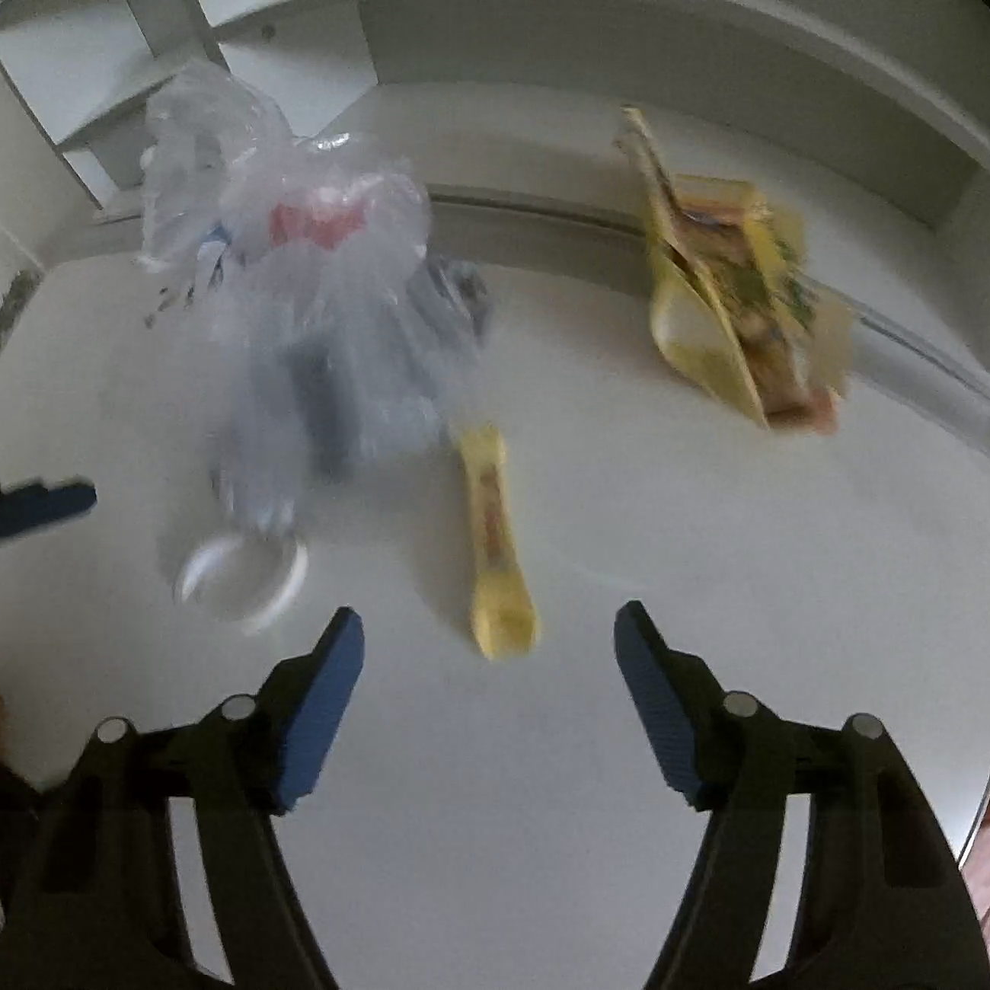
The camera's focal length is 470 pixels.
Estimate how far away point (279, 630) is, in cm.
14.9
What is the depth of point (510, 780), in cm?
13.0
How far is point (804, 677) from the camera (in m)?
0.129
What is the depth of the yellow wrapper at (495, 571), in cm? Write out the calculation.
Real span ≈ 7.6 cm
Opposite edges: (474, 427), (508, 656)
Span in pixels = √((508 − 474)² + (656 − 427)²) = 232 px
Distance from the camera = focal length × real span / span in pixels = 470 × 7.6 / 232 = 15.4 cm
